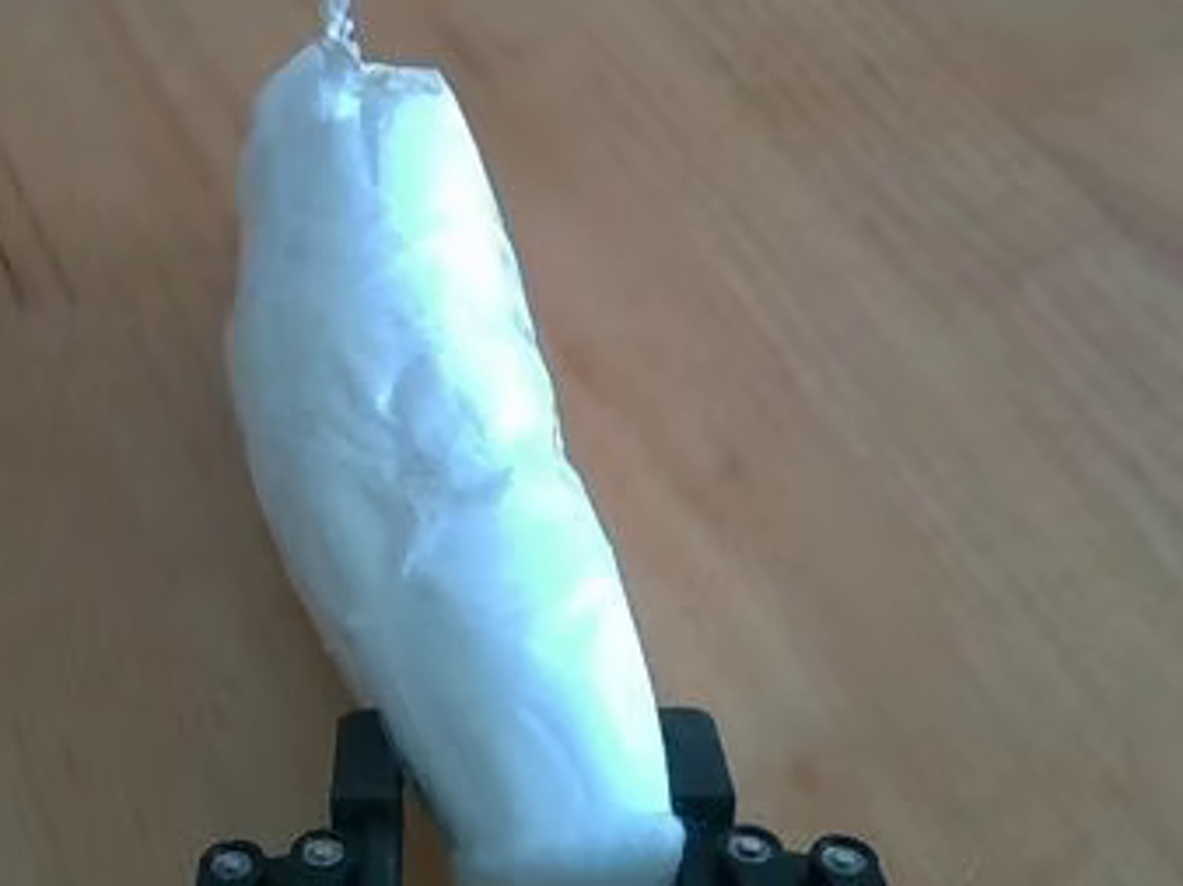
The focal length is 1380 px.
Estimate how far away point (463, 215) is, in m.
0.189
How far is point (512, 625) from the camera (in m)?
0.163
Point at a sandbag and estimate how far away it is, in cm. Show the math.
Pixel: (421, 457)
Edge pixels: (269, 521), (561, 424)
Apparent size = sqrt((561 - 269)^2 + (521 - 424)^2) = 308 px
Actual size: about 4.1 cm
Depth = focal length * actual size / apparent size = 1380 * 4.1 / 308 = 18.4 cm
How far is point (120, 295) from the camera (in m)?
0.251
